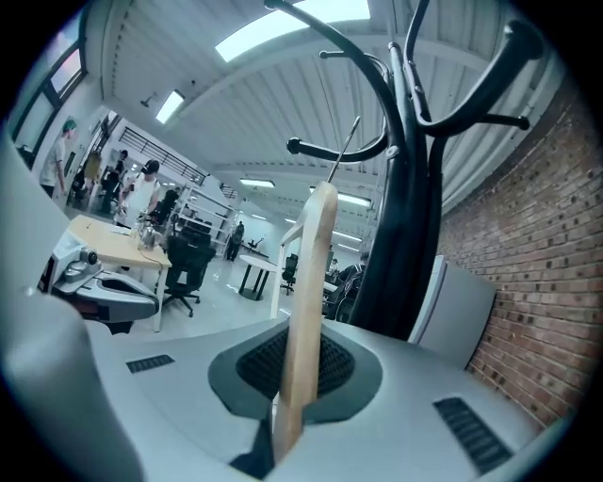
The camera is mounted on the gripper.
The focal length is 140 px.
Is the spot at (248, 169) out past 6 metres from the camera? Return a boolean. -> false
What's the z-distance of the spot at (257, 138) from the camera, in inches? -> 86.3 inches
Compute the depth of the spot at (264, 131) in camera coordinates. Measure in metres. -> 1.964 metres
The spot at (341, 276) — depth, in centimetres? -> 223.9 centimetres
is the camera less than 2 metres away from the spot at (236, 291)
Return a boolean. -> false
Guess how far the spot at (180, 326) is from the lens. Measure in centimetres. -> 117.1 centimetres
